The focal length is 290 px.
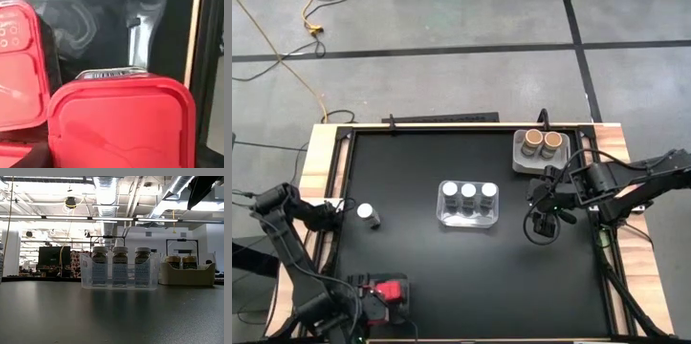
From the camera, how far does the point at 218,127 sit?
1104 millimetres

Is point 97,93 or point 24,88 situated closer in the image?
point 97,93

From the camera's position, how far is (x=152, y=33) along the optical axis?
23.7 centimetres

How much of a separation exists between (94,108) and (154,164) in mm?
27

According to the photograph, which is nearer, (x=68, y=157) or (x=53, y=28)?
(x=68, y=157)

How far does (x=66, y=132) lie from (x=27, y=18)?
81 mm

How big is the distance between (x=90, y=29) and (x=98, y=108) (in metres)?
0.150

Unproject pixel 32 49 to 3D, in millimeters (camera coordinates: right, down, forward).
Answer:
(-42, -18, 151)

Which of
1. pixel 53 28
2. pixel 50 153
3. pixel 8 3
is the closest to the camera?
pixel 50 153

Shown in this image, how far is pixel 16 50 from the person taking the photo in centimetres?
14.9

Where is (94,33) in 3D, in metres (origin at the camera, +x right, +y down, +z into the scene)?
(-0.014, -0.040, 0.232)

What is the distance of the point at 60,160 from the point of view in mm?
93

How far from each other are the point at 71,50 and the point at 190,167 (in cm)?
15.9

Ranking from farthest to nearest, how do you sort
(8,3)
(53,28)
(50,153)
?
1. (53,28)
2. (8,3)
3. (50,153)

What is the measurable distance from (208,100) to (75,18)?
132mm

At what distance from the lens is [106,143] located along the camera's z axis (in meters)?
0.093

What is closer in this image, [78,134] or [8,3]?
[78,134]

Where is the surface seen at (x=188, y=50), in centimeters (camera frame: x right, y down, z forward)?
(6.2, -2.6, 24.2)

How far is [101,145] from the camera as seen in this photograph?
0.093 m

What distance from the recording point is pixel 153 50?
0.239m

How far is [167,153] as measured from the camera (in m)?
0.094

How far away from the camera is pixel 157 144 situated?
94 millimetres
